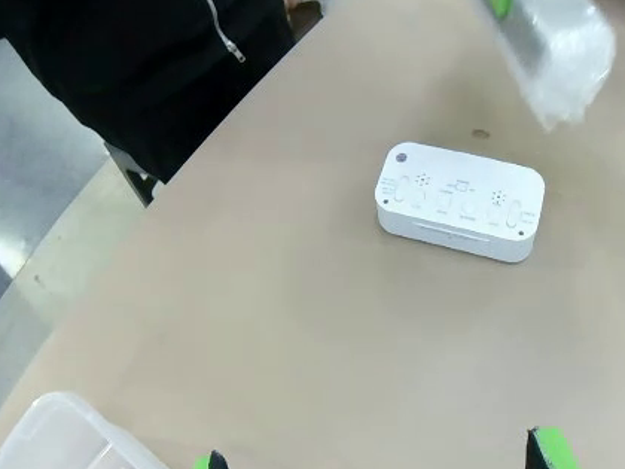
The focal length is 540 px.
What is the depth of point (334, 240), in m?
0.48
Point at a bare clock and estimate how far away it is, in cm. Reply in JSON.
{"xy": [459, 201], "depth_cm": 42.4}
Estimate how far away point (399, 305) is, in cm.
45.3
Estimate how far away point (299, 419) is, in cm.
43.6
